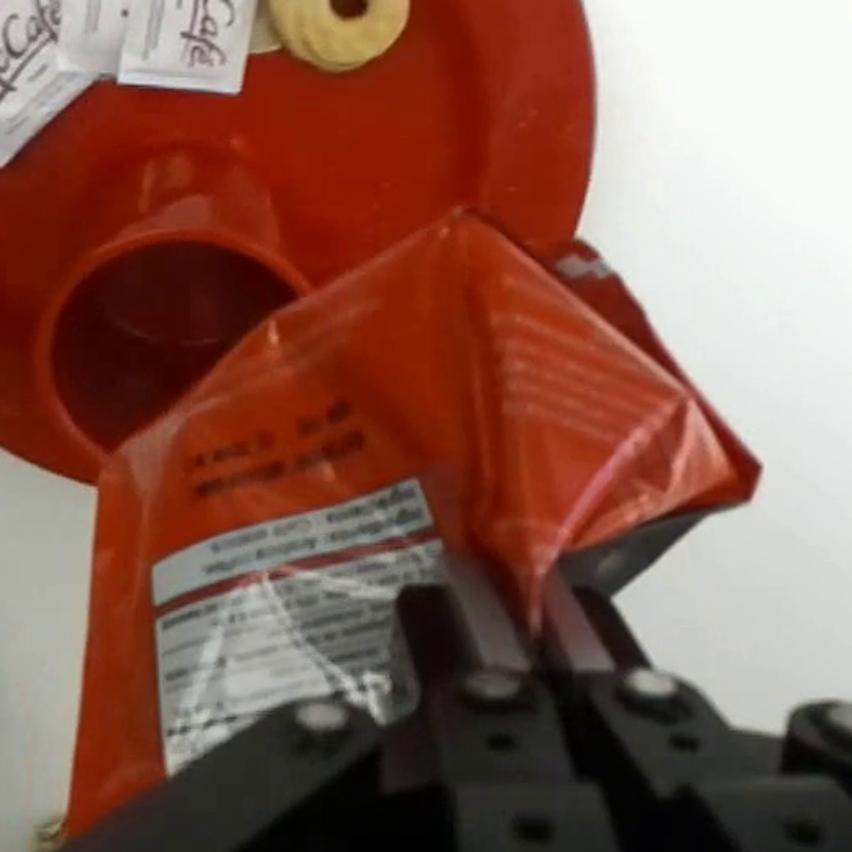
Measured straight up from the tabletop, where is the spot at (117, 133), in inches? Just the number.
0.0
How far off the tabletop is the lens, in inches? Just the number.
16.3
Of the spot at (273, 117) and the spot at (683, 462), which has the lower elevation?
spot at (273, 117)
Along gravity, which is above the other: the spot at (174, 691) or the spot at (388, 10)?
spot at (174, 691)
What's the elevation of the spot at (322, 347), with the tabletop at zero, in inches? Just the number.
9.6
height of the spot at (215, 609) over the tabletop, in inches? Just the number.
10.9
